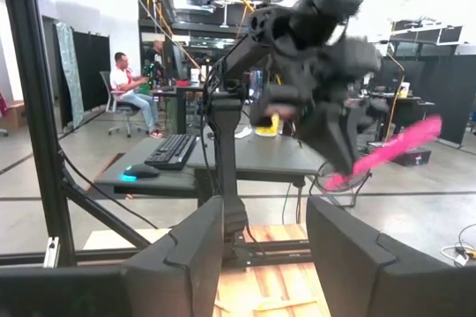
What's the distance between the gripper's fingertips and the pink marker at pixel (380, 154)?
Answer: roughly 8.6 in
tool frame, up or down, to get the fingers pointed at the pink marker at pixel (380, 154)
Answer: down
